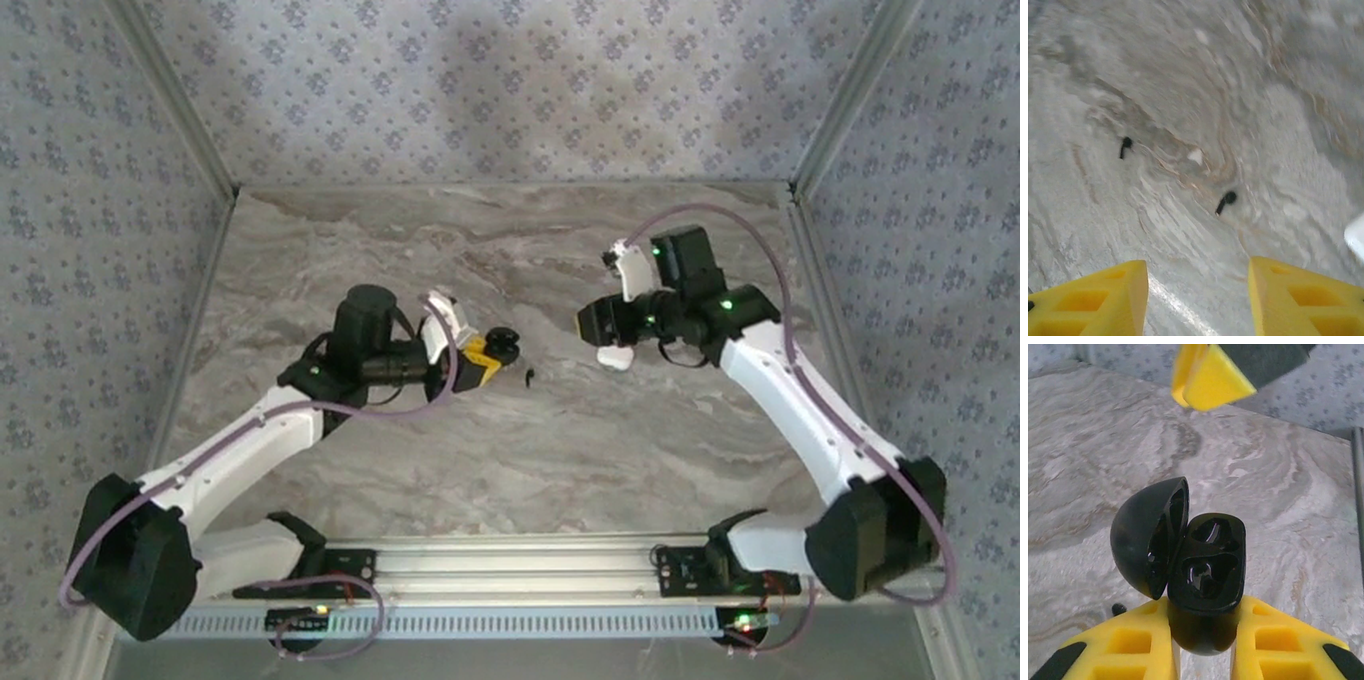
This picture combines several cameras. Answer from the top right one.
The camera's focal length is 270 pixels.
Input: How far should the hand move laterally to line up with the black bud seen at (1226, 201)? Use m.
Output: right by 0.034 meters
Input: Project the fingertip-to-black bud seen at (1226, 201) vector onto the approach axis: how long is it? Use m.
Output: 0.193 meters
